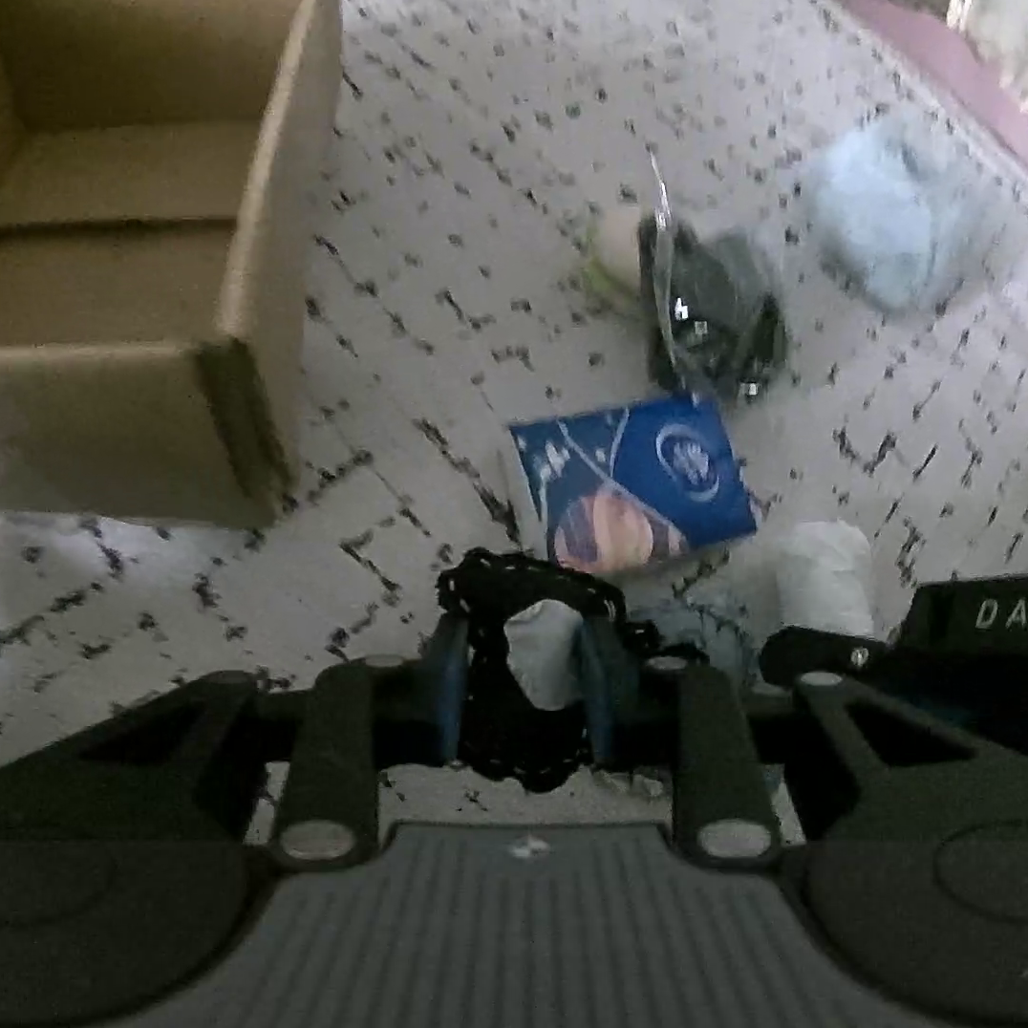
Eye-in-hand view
I need the image direction: is the blue pack up or down from the cardboard box seen at (37, 288) in this shot?
a) up b) down
-> b
To reach the cardboard box seen at (37, 288), does the blue pack need to go left or right, judging by the image?
a) left b) right
-> a
With the gripper fingers opening to 8 centimetres, is the blue pack too wide to fit between them?
a) No b) Yes
-> a
